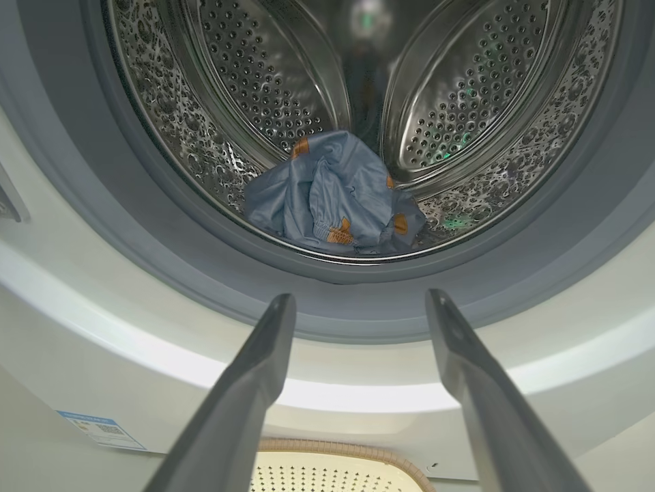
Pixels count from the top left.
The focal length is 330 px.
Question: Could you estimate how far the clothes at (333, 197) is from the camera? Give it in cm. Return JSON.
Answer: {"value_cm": 32.1}

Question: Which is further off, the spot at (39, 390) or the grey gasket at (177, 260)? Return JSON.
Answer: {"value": "spot at (39, 390)"}

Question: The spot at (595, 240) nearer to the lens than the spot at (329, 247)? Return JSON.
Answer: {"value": true}

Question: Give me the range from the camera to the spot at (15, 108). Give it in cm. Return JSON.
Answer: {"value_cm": 16.7}

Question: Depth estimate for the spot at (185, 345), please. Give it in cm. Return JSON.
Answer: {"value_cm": 28.0}

